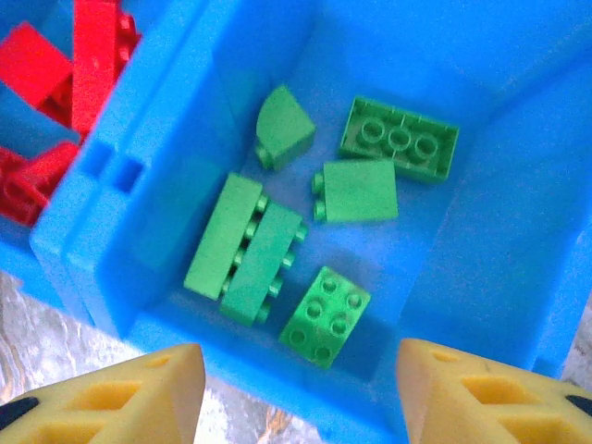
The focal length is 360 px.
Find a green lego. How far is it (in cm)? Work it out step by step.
Position in the image: (317, 330)
Opposite edges: (302, 354), (349, 280)
Size in pixels = √((349 − 302)² + (354 − 280)²) = 88 px
Real size ≈ 4.7 cm
Distance from the camera = focal length × real size / size in pixels = 360 × 4.7 / 88 = 19.2 cm
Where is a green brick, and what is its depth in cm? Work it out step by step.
Position in the image: (356, 190)
Opposite edges: (352, 160), (356, 221)
Size in pixels = √((356 − 352)² + (221 − 160)²) = 61 px
Real size ≈ 3.3 cm
Distance from the camera = focal length × real size / size in pixels = 360 × 3.3 / 61 = 19.5 cm
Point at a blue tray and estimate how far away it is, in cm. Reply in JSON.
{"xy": [479, 270], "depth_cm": 16.3}
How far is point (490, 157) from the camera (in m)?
0.204
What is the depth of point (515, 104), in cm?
20.5
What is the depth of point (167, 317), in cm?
16.8
